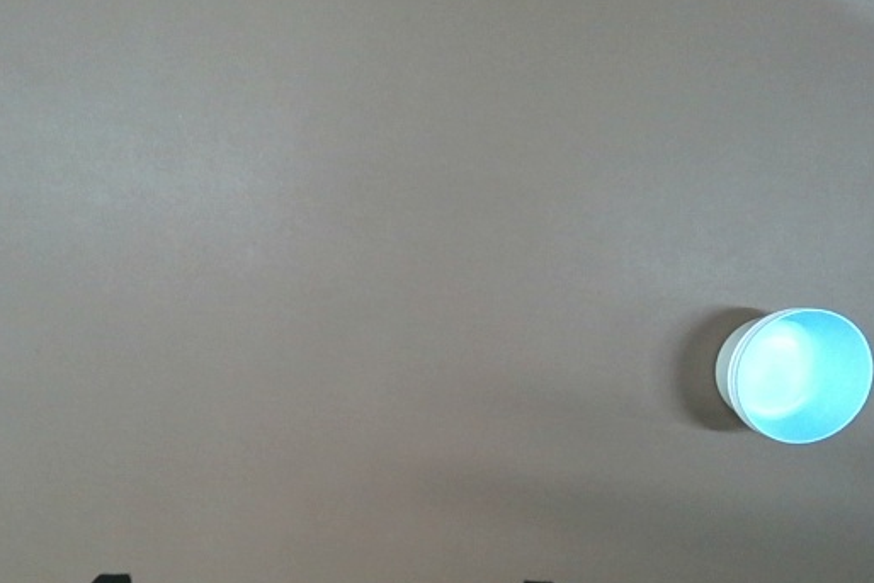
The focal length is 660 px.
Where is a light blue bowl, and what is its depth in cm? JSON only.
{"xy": [796, 366], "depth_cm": 60.6}
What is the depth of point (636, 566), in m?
0.65
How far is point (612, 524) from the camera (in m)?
0.65
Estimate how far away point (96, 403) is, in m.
0.63
